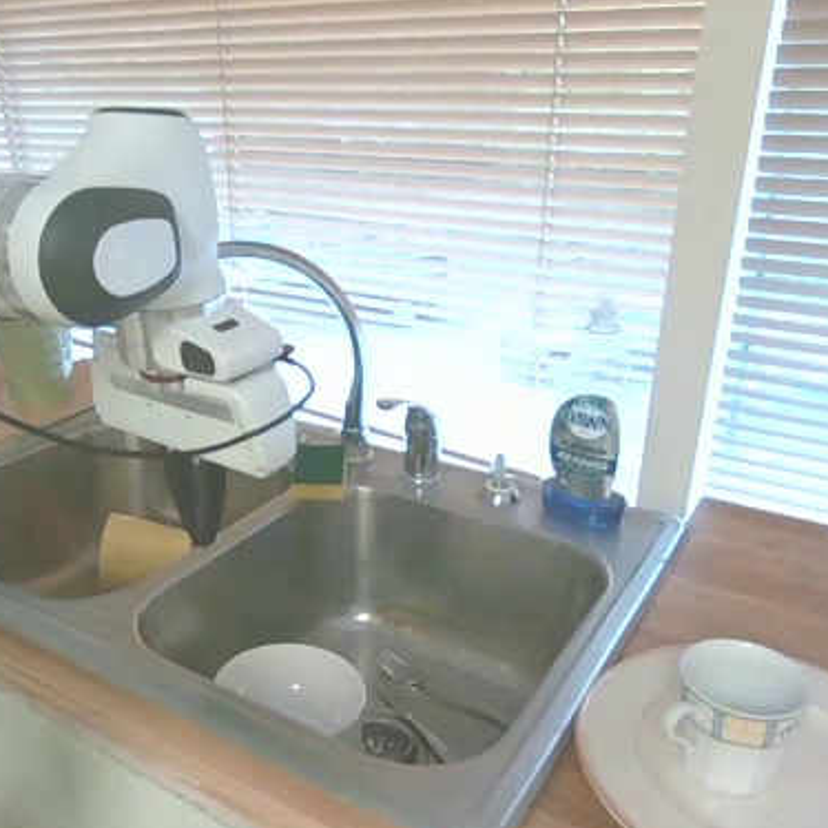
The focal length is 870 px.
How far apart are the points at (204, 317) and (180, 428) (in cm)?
9.8
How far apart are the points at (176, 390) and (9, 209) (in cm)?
18.9
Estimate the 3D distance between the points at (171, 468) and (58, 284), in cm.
23.6
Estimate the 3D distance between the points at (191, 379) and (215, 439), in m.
0.052
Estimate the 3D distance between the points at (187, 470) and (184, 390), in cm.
8.7
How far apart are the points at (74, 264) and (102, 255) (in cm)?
1.8
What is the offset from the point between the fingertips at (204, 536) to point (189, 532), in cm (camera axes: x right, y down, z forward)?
-1.2, -0.4, -0.7
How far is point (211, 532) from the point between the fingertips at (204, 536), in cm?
2.2
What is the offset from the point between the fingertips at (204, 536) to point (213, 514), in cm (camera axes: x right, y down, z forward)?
1.1, -2.1, -2.8
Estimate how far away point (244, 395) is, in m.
0.616
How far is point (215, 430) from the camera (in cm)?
65.6
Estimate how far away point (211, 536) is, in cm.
74.0
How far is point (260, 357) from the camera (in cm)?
62.0
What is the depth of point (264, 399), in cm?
62.6
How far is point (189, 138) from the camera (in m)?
0.582
